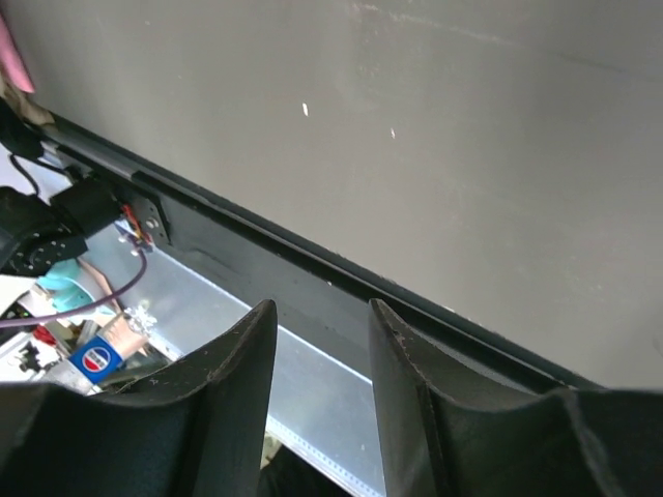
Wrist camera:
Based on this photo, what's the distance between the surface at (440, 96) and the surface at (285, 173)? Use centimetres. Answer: 13.9 cm.
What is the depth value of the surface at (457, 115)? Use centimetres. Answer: 20.3 cm.
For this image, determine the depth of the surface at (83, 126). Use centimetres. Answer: 46.0 cm.
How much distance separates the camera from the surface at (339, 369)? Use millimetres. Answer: 449 mm.
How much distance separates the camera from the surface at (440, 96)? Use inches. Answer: 8.0 in.
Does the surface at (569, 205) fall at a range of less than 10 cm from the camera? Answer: Nope.
